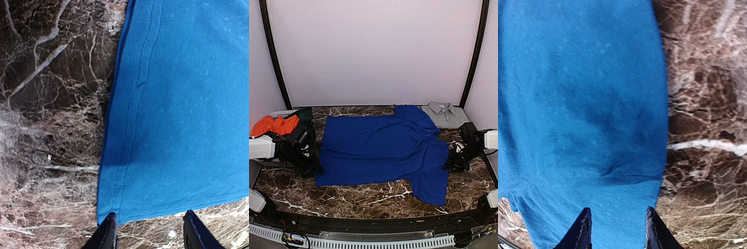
Estimate the left/right move needed to align the gripper with the hem seen at (141,207). 0.007 m to the left
Find the depth of the hem seen at (141,207). 0.136 m
